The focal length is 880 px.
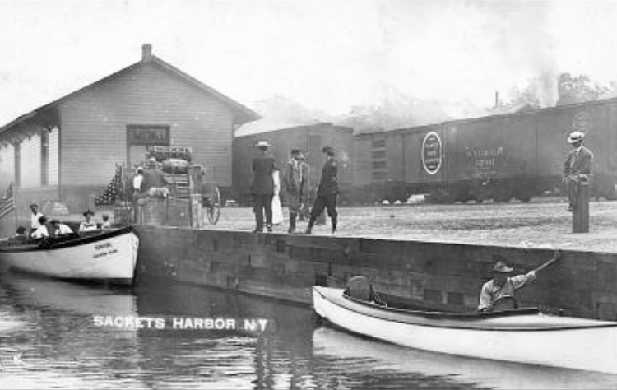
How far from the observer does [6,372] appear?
34.3ft

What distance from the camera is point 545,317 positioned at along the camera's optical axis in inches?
379

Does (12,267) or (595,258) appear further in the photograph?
(12,267)

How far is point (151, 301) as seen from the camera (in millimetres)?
17656

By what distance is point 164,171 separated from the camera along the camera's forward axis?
24078 millimetres

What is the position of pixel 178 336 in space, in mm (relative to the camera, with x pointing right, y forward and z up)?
(-1972, 13266, -2134)

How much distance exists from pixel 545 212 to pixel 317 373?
1055 cm

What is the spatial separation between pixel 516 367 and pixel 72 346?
613cm

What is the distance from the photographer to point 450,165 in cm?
2872

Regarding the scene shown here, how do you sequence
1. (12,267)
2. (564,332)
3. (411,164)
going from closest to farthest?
(564,332) → (12,267) → (411,164)

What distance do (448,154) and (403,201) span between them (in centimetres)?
388

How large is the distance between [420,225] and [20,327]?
8042mm

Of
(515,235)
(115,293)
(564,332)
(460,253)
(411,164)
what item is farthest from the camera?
(411,164)

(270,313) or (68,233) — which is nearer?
(270,313)

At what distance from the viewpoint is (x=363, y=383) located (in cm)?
979

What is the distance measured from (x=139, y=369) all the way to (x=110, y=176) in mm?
22274

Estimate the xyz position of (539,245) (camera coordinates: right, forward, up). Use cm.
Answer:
(299, 1136, -66)

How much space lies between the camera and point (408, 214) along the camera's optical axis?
22.9 m

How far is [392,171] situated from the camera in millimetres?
31312

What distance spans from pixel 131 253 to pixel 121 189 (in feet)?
18.4

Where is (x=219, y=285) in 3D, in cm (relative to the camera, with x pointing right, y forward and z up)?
(-189, 1858, -193)

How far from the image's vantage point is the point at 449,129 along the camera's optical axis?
94.3 ft
